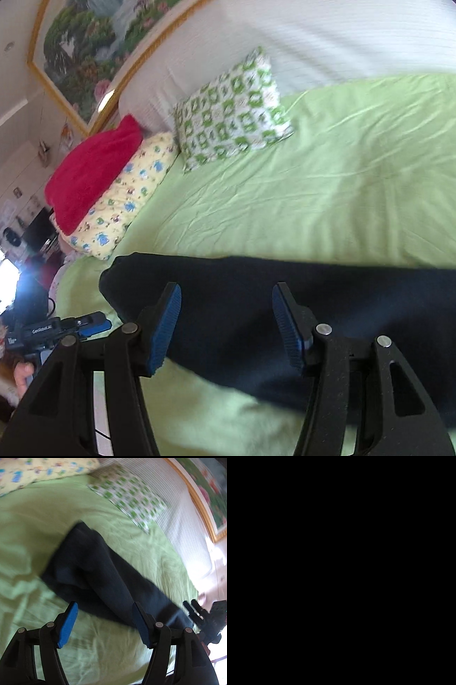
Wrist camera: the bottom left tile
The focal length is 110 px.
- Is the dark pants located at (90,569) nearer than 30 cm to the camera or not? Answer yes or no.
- yes
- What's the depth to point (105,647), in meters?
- 0.154 m
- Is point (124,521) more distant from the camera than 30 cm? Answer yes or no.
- yes
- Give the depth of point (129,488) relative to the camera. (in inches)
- 14.8 in
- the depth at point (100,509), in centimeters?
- 33.8 cm
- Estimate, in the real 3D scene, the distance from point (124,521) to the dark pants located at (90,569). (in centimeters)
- 35.2 cm
